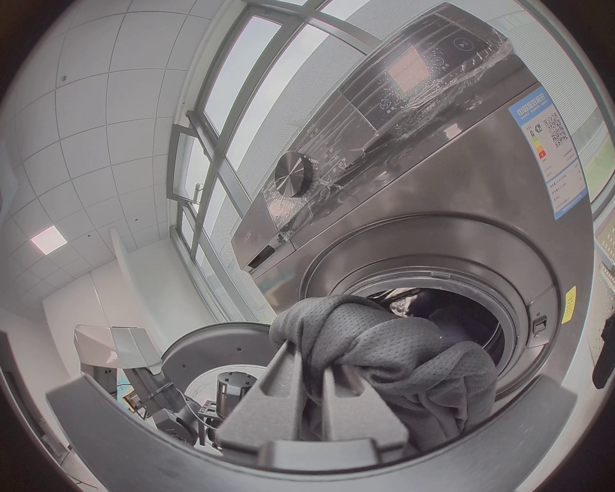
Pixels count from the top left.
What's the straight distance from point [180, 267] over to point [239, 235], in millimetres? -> The distance is about 3866 millimetres.
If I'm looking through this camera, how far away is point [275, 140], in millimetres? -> Maybe 1126 millimetres.
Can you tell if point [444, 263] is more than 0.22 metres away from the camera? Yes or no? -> No.
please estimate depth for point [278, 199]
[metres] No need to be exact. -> It's 0.24 metres away.
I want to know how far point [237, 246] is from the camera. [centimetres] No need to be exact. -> Maybe 38 centimetres.
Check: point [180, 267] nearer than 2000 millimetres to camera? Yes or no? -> No.
